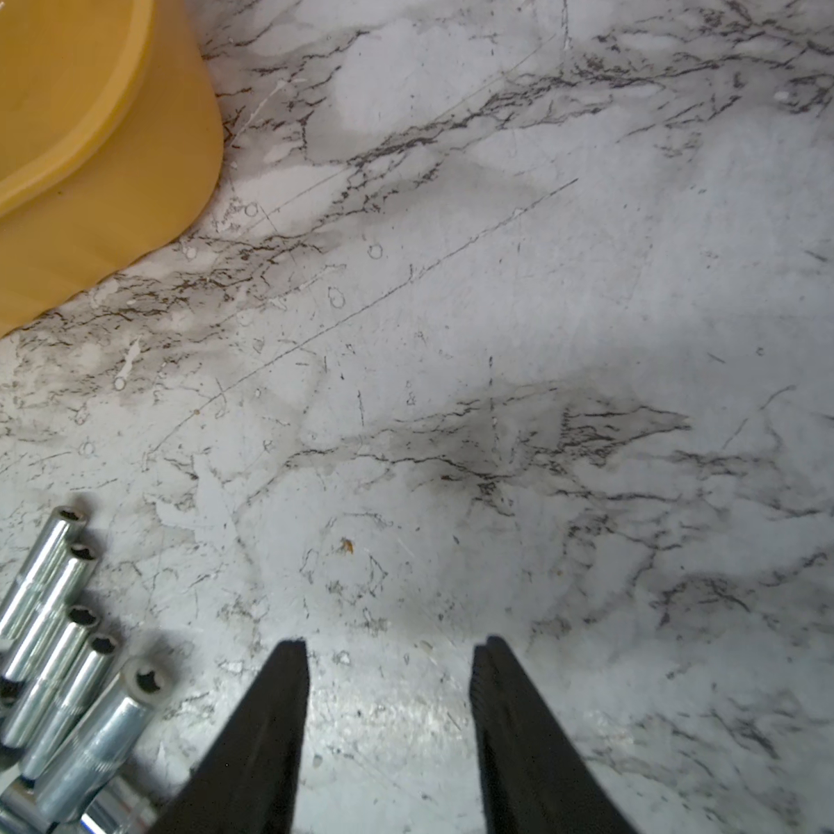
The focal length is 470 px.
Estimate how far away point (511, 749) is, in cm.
7.4
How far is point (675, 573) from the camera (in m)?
0.148
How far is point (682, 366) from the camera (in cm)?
15.6
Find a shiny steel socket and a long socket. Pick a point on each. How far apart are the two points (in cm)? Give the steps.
Shiny steel socket: at (103, 739), depth ≈ 15.4 cm
Long socket: at (19, 728), depth ≈ 16.6 cm
Difference in the image plane ≈ 3.7 cm
Depth difference = 16.6 − 15.4 = 1.2 cm
Straight-line distance = √(difference in the image plane² + depth difference²) = √(3.7² + 1.2²) = 3.9 cm
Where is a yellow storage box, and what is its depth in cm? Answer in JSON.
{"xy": [52, 102], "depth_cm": 20.4}
